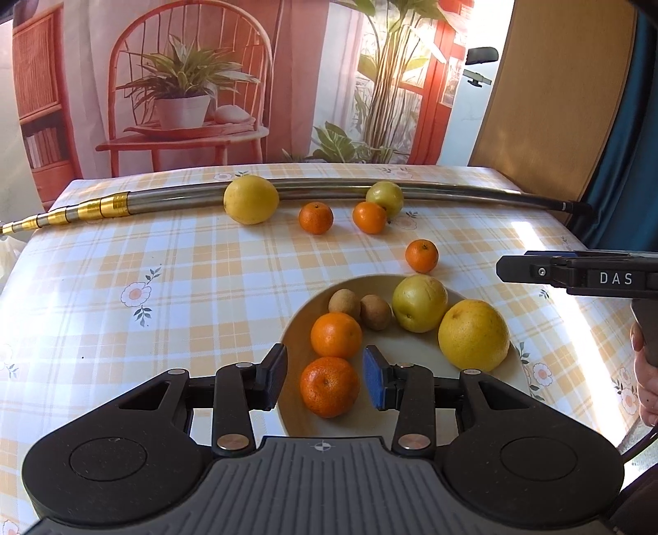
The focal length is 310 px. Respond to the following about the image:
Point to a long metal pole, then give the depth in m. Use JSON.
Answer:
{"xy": [432, 191], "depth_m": 0.423}

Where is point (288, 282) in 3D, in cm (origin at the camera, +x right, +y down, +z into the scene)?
(-3.2, 0.4, 28.3)

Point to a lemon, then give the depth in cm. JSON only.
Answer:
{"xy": [251, 200], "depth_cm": 30.9}

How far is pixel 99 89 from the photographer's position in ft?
1.611

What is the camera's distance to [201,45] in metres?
0.503

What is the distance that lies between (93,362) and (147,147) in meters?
0.665

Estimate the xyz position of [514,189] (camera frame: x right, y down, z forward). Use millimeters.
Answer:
(427, -199, 569)

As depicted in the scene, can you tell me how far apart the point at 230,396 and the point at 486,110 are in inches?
31.77

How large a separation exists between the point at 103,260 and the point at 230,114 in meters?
0.537

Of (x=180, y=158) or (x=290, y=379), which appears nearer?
(x=290, y=379)

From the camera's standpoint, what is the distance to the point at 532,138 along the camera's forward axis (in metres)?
0.559

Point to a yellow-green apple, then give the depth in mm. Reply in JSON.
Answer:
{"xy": [420, 303], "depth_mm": 228}

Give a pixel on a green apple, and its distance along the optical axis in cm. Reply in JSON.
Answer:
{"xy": [385, 196], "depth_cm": 35.5}

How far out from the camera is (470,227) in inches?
15.75

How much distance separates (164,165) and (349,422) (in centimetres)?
77.5

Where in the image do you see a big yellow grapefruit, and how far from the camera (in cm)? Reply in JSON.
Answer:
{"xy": [473, 336], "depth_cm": 19.9}

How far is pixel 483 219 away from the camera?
1.393 ft

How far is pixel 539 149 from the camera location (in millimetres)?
560

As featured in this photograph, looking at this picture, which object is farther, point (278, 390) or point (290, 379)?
point (290, 379)

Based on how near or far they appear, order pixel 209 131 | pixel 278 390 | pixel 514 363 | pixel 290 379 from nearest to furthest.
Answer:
1. pixel 278 390
2. pixel 290 379
3. pixel 514 363
4. pixel 209 131

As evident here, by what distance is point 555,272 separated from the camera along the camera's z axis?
149mm

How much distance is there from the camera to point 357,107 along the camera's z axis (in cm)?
69.5

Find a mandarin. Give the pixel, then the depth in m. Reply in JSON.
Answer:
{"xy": [329, 387], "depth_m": 0.177}
